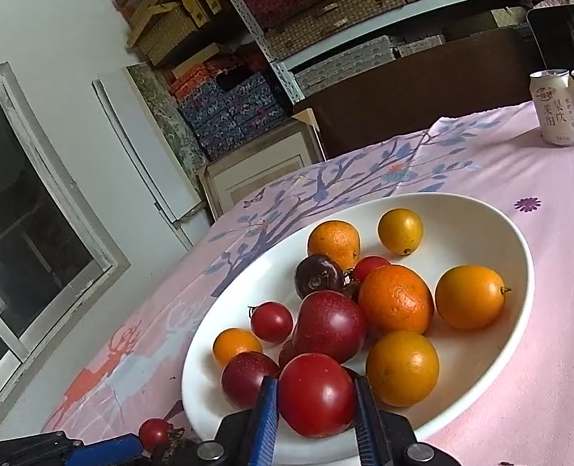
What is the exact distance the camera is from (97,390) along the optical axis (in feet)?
1.196

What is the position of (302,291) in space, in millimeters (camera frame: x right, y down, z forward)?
(12, 45, 263)

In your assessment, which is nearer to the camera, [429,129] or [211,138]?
[429,129]

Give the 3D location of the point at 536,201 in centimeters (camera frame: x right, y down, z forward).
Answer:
(22.0, -3.9, 25.2)

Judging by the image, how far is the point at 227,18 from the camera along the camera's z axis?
1.408 meters

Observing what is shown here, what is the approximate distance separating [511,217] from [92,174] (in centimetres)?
150.3

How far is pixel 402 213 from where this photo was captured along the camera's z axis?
0.264 meters

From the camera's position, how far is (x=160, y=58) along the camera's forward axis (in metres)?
1.505

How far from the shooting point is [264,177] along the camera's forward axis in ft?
4.821

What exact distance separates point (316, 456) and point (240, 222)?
1.742 ft

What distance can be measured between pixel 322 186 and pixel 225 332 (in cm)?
39.8

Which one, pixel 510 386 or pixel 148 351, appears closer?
pixel 510 386

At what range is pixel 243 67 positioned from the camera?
1.585 m

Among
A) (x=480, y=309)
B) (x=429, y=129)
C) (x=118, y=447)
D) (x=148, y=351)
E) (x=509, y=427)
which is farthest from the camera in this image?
(x=429, y=129)

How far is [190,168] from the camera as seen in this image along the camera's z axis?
5.547 ft

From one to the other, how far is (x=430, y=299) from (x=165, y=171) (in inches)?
62.57

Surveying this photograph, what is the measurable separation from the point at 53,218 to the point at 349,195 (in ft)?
4.398

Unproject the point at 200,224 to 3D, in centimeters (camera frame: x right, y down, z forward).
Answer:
(-43.0, -5.4, 169.7)

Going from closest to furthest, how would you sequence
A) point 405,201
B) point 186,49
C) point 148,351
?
1. point 405,201
2. point 148,351
3. point 186,49

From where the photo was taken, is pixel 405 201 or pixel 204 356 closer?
pixel 204 356

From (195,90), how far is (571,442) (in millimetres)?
1798

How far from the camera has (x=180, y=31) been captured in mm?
1396

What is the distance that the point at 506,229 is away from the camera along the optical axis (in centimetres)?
19.2
